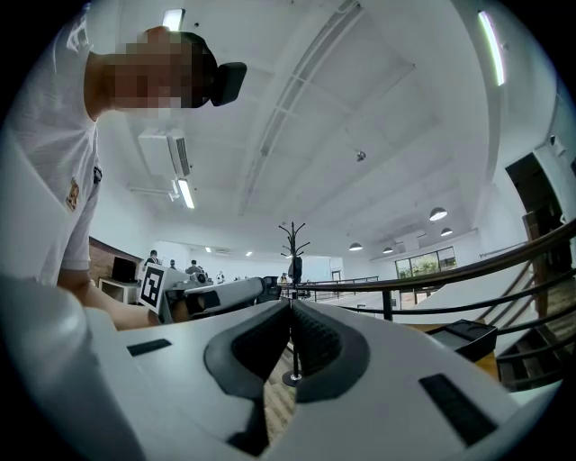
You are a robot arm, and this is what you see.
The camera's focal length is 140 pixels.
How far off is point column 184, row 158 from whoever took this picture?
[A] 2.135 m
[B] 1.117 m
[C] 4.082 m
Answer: [A]
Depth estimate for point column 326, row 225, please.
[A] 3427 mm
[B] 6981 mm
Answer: [B]
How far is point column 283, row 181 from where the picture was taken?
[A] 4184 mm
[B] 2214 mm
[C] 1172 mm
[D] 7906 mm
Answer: [A]
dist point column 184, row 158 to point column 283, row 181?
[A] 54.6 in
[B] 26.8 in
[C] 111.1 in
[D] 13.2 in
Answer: [C]
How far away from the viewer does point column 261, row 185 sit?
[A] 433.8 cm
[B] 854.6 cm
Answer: [A]
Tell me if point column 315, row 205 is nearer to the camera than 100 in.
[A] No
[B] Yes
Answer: [A]
